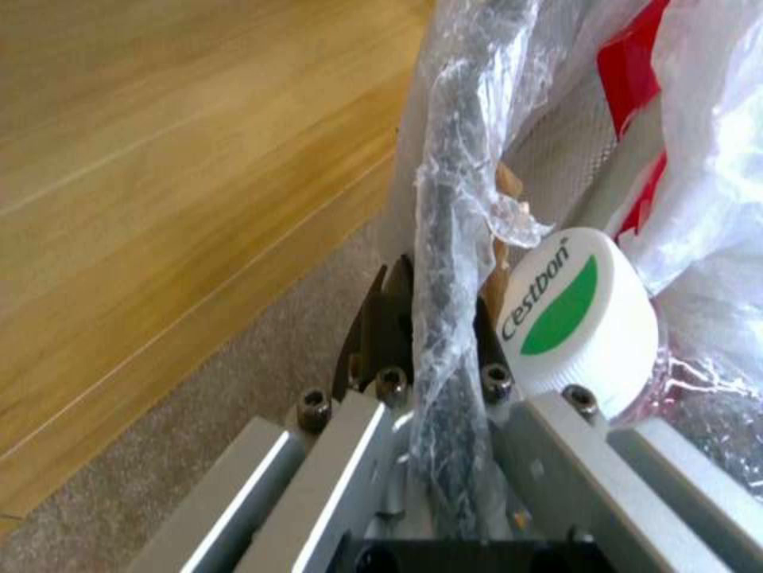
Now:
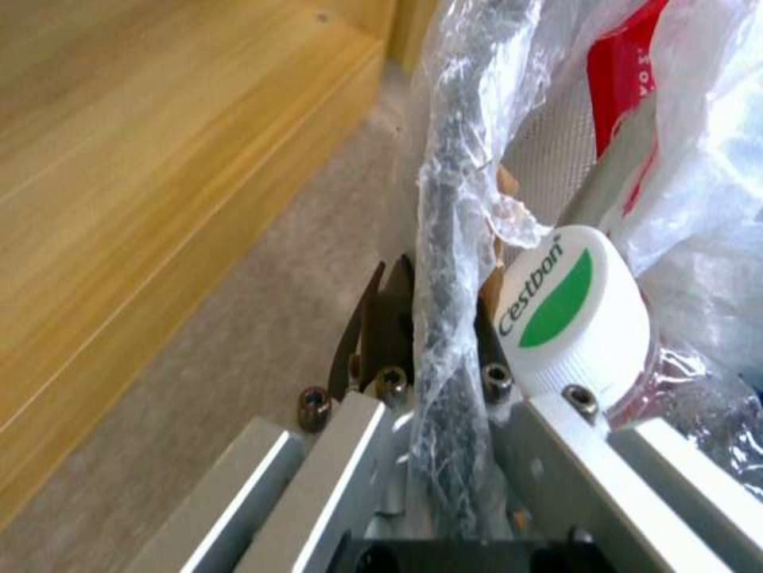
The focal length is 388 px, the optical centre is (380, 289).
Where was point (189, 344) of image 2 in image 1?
[248, 344]
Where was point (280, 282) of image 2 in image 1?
[342, 296]
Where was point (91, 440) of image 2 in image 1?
[142, 426]
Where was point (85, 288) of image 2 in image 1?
[163, 271]
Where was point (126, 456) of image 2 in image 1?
[176, 450]
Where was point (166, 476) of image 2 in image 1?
hidden
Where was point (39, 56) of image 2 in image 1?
[137, 23]
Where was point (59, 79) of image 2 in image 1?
[153, 48]
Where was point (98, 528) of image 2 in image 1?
[142, 523]
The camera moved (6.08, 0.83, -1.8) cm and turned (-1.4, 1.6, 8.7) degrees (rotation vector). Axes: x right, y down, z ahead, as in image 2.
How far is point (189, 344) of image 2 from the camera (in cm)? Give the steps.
Match in image 1: (248, 344)
Lens distortion: small, but non-square pixels can throw off triangulation
Depth by eye ≈ 38.1 cm
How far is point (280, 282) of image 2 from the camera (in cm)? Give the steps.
Match in image 1: (342, 296)
Lens distortion: small
Without the rotation = (342, 296) rotated by (1.4, -1.6, -8.7) degrees = (332, 293)
Shift in x = 332 - 280 = 52 px
Pixels from centre = 332 - 380 = -48 px
Depth = (focal length × move right - pixels from centre × move ahead) / shift = (388 × 6.08 - (-48) × (-1.8)) / 52 = (2359.04 - 86.4) / 52 = 2272.64 / 52 = 43.7 cm
